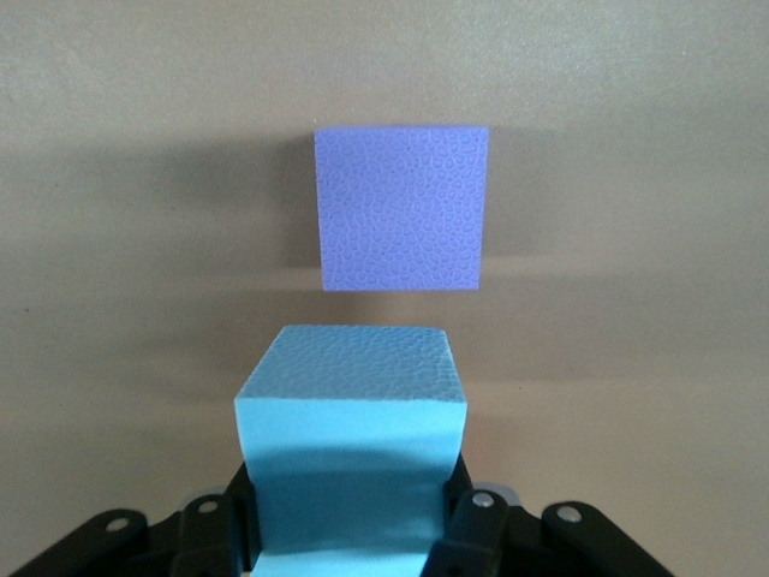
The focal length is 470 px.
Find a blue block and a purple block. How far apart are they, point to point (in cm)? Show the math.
Blue block: at (350, 433), depth ~ 12.1 cm
Purple block: at (401, 207), depth ~ 16.6 cm
Difference across the image ~ 6.8 cm
Depth difference = 16.6 - 12.1 = 4.5 cm
Distance = sqrt(difference across the image**2 + depth difference**2) = sqrt(6.8**2 + 4.5**2) = 8.2 cm
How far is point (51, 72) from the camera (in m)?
0.204
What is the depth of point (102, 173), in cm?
22.0
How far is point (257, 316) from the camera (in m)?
0.248
